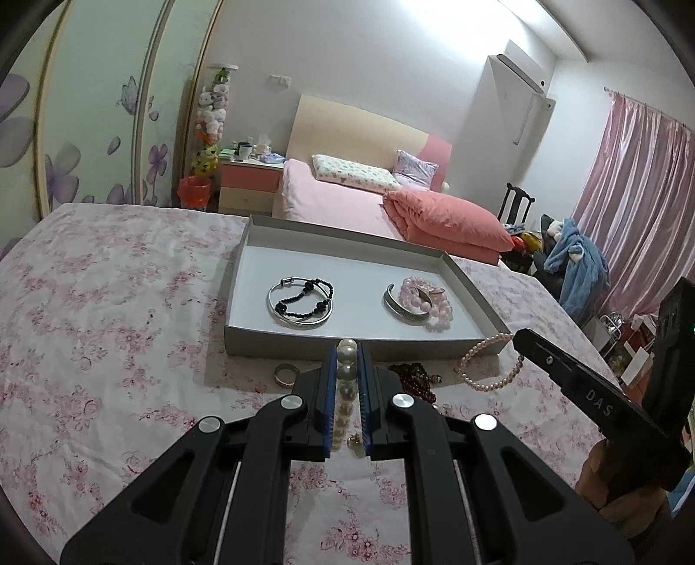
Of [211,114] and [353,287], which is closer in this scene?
[353,287]

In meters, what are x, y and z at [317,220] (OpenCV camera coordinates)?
(-0.134, -0.293, 1.236)

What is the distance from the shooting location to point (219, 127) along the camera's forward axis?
5.252 ft

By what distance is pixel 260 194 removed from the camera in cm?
185.2

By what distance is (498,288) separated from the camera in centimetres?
48.3

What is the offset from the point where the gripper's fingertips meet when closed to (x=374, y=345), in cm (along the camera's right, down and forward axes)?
(2.4, 2.0, 9.5)

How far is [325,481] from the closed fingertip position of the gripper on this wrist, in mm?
100

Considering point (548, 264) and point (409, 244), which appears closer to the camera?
point (409, 244)

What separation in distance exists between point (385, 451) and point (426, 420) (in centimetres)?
1.5

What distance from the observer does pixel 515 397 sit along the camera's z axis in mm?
251

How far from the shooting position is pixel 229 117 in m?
1.699

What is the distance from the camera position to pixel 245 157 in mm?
1728

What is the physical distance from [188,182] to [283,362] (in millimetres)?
1976

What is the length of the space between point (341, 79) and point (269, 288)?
2.191 metres

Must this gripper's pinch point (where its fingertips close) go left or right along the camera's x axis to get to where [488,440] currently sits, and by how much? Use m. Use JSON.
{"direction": "right", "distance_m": 0.039}

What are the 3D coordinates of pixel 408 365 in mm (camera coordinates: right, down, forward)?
(61, 81, 248)

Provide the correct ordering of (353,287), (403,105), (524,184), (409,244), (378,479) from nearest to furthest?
(378,479), (353,287), (409,244), (403,105), (524,184)

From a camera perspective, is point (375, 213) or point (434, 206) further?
point (375, 213)

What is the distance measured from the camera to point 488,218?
137.5 centimetres

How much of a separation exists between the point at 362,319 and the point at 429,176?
2.319 metres

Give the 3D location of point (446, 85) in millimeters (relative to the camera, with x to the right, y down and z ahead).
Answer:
(933, -1838, 1872)

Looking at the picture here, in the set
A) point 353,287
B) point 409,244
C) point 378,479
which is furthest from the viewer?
point 409,244

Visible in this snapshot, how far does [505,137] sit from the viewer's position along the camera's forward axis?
2.297 m

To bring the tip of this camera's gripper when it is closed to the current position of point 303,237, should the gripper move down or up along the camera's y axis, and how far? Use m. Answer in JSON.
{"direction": "up", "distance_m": 0.098}

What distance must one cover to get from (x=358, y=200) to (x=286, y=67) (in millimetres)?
1293

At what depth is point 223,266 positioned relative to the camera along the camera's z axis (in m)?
0.293

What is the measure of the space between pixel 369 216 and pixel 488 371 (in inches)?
50.89
